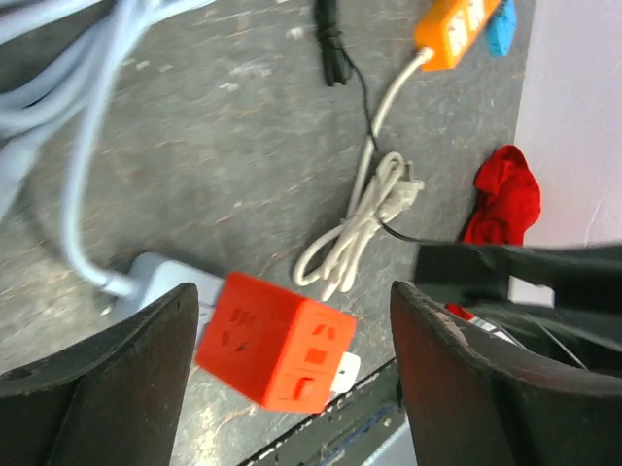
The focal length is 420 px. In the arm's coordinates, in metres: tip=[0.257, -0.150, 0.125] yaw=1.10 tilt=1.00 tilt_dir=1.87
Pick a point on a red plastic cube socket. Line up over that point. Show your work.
Red plastic cube socket: at (277, 337)
Where the gripper would land: (124, 231)
Error right in the picture ≈ 0.035 m
Error up in the picture ≈ -0.049 m
Picture right, in the arm's axes = (cos(yaw), sin(yaw)) = (cos(1.10), sin(1.10)) = (0.454, 0.891)
Picture up, in the arm's axes = (-sin(yaw), cos(yaw)) = (-0.891, 0.454)
Move = error right × picture right + error up × picture up = 0.035 × (0.454, 0.891) + (-0.049) × (-0.891, 0.454) = (0.060, 0.009) m
Goal = tip + move = (0.257, -0.150) + (0.060, 0.009) = (0.317, -0.141) m
Length of the move = √(0.060² + 0.009²) = 0.061 m
Already lined up (within 0.02 m)? 0.061 ≥ 0.02, so no
